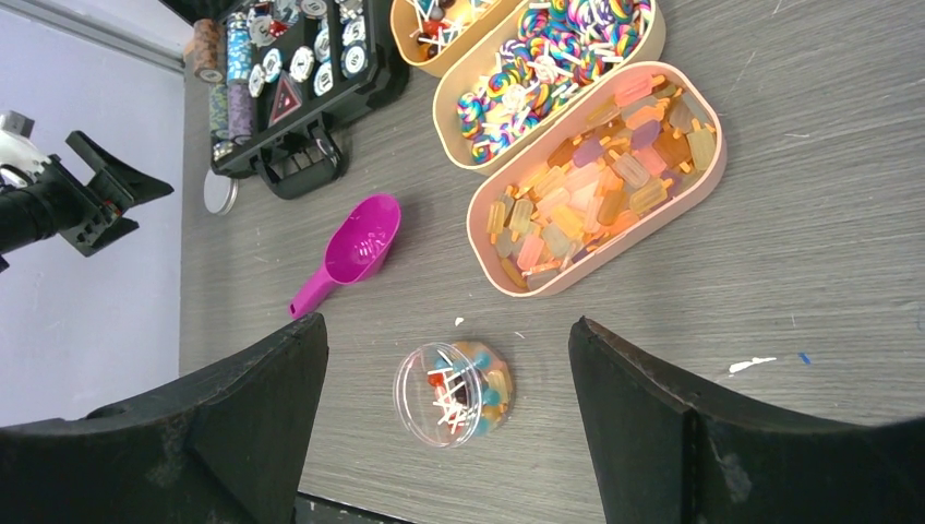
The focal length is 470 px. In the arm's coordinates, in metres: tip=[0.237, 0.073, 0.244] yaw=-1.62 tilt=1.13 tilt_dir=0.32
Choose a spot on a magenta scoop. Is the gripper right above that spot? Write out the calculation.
Magenta scoop: at (361, 240)
Spot straight below the gripper: (652, 328)
Error right in the image ≈ -0.280 m
Error up in the image ≈ 0.093 m
Image right, in the arm's axes = (cos(yaw), sin(yaw)) = (cos(-1.62), sin(-1.62)) = (-0.049, -0.999)
Image up, in the arm's axes = (-sin(yaw), cos(yaw)) = (0.999, -0.049)
Move = error right * image right + error up * image up = -0.280 * (-0.049, -0.999) + 0.093 * (0.999, -0.049) = (0.107, 0.275) m
New position = tip + move = (0.237, 0.073) + (0.107, 0.275) = (0.344, 0.348) m
Length of the move = sqrt(0.107^2 + 0.275^2) = 0.295 m
Lined up (within 0.02 m)? 0.295 >= 0.02, so no
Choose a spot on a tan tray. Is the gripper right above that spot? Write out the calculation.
Tan tray: at (473, 66)
Spot straight below the gripper: (652, 328)
Error right in the image ≈ -0.126 m
Error up in the image ≈ 0.229 m
Image right, in the arm's axes = (cos(yaw), sin(yaw)) = (cos(-1.62), sin(-1.62)) = (-0.049, -0.999)
Image up, in the arm's axes = (-sin(yaw), cos(yaw)) = (0.999, -0.049)
Move = error right * image right + error up * image up = -0.126 * (-0.049, -0.999) + 0.229 * (0.999, -0.049) = (0.235, 0.115) m
New position = tip + move = (0.237, 0.073) + (0.235, 0.115) = (0.472, 0.188) m
Length of the move = sqrt(0.235^2 + 0.115^2) = 0.262 m
Lined up (within 0.02 m)? 0.262 >= 0.02, so no
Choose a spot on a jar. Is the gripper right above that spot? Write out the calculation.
Jar: at (454, 384)
Spot straight below the gripper: (652, 328)
Error right in the image ≈ -0.159 m
Error up in the image ≈ -0.047 m
Image right, in the arm's axes = (cos(yaw), sin(yaw)) = (cos(-1.62), sin(-1.62)) = (-0.049, -0.999)
Image up, in the arm's axes = (-sin(yaw), cos(yaw)) = (0.999, -0.049)
Move = error right * image right + error up * image up = -0.159 * (-0.049, -0.999) + (-0.047) * (0.999, -0.049) = (-0.039, 0.161) m
New position = tip + move = (0.237, 0.073) + (-0.039, 0.161) = (0.198, 0.234) m
Length of the move = sqrt((-0.039)^2 + 0.161^2) = 0.166 m
Lined up (within 0.02 m)? 0.166 >= 0.02, so no
